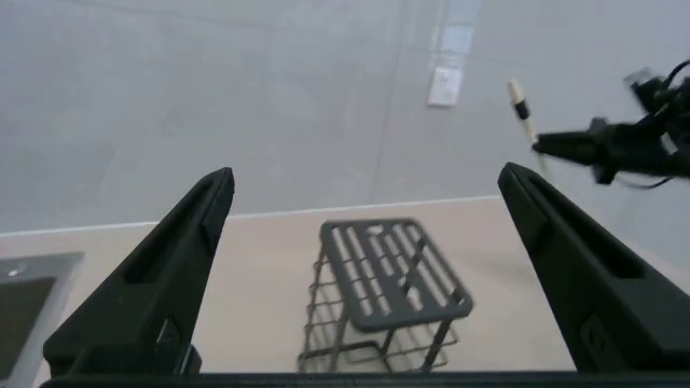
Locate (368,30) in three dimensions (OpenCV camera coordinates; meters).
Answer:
(0.045, -0.322, 0.672)

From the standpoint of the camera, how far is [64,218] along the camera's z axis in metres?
0.621

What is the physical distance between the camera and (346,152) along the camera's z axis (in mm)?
776

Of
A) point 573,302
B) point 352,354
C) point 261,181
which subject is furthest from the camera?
point 261,181

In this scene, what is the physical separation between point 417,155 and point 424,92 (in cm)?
15.3

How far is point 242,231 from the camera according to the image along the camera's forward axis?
29.05 inches

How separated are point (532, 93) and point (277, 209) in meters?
0.700

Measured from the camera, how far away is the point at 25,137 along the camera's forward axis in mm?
542

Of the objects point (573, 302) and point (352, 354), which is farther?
point (352, 354)

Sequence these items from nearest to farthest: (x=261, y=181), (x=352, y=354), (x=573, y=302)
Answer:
(x=573, y=302), (x=352, y=354), (x=261, y=181)

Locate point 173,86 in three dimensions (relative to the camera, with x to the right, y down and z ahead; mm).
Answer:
(-284, -186, 581)

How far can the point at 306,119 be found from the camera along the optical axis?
70.4 centimetres

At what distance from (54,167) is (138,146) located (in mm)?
133

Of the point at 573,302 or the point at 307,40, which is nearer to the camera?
the point at 573,302

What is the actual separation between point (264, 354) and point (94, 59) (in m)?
0.504

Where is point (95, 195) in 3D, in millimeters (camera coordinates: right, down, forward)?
(-444, -6, 622)

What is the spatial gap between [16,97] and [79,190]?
0.164 m

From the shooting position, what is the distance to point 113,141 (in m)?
0.590

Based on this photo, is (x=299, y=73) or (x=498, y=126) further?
(x=498, y=126)

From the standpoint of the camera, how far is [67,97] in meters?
0.537

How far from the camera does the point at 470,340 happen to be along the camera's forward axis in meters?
0.589

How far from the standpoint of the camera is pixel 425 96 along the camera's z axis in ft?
2.610

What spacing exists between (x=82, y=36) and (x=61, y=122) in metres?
0.139
